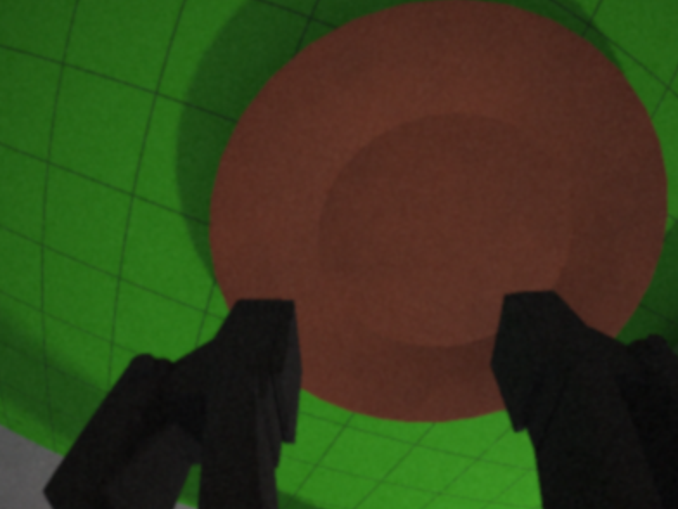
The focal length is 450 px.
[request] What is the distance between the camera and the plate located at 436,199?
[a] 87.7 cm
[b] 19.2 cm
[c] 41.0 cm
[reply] [b] 19.2 cm
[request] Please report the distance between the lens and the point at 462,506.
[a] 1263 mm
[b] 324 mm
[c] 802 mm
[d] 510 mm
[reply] [b] 324 mm
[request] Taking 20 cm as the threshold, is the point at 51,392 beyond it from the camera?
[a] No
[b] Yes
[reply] [b] Yes
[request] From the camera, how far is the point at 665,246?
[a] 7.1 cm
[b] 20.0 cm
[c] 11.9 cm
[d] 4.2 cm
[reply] [b] 20.0 cm
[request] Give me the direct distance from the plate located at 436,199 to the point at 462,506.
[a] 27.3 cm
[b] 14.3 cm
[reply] [a] 27.3 cm
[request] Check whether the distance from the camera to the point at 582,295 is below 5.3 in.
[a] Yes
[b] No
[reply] [b] No
